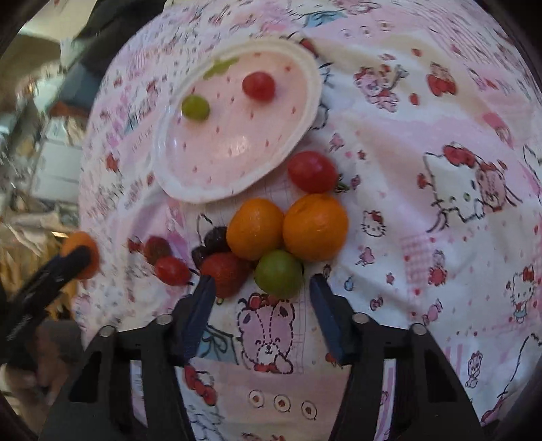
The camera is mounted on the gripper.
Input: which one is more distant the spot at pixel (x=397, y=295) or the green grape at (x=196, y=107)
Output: The green grape at (x=196, y=107)
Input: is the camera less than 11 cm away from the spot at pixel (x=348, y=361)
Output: Yes
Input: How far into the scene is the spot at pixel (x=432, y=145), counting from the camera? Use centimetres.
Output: 9.3 cm
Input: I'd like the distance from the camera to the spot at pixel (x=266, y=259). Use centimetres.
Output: 13.0 cm
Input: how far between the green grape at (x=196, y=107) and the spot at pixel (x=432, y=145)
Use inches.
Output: 8.8 in
